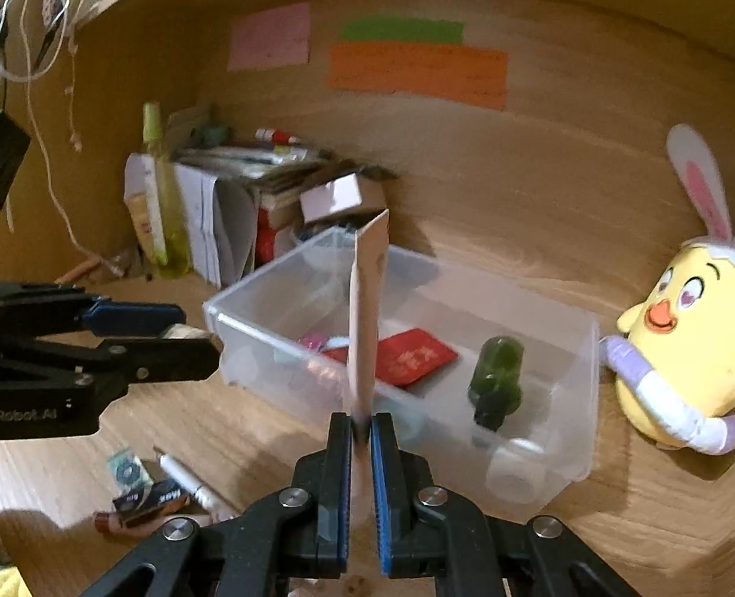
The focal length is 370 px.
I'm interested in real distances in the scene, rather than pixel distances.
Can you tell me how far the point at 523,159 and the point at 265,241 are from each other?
11.68 inches

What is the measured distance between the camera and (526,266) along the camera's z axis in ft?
1.252

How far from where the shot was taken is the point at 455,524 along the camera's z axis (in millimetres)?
65

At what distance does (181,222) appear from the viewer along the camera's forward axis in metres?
0.400

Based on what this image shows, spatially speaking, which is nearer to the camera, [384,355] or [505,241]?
[384,355]

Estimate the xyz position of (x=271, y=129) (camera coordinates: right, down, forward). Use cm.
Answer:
(-12.9, -23.6, 45.9)

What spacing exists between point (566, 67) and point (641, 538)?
40.3 centimetres

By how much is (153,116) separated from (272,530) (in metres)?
0.421

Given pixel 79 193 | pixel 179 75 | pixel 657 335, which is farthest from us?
pixel 179 75

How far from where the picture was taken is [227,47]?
43.0cm

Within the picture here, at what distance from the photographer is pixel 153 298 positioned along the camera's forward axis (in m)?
0.380

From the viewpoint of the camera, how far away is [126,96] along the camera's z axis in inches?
15.26

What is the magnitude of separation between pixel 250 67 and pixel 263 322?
0.385 metres

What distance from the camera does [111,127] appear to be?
15.29 inches

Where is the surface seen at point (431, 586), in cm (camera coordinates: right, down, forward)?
(3.8, 15.9, 15.7)

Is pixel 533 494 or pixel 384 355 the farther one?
pixel 384 355

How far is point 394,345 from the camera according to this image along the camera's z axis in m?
0.318
